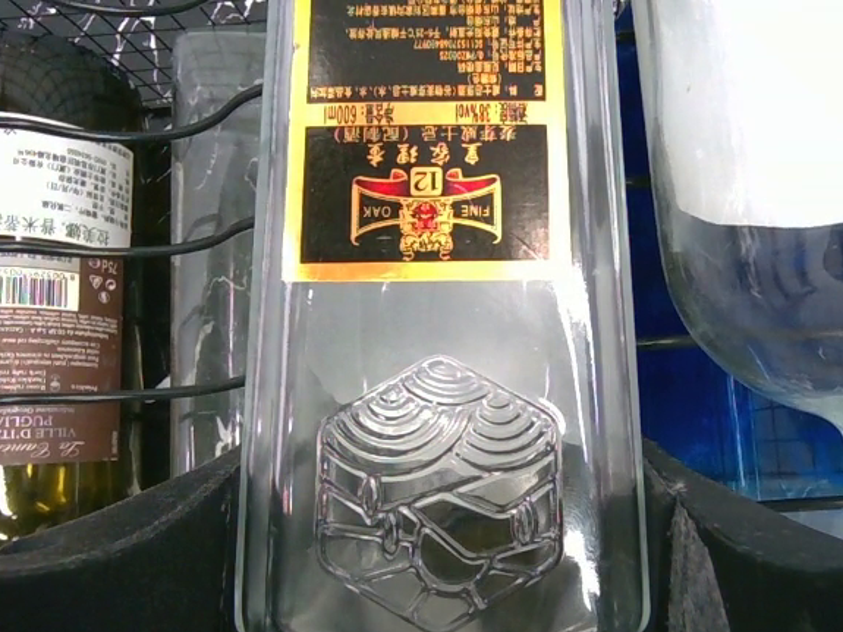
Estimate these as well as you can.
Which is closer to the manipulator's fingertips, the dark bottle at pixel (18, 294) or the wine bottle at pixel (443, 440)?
wine bottle
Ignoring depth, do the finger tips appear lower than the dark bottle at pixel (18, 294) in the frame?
yes
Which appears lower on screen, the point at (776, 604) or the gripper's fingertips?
the point at (776, 604)
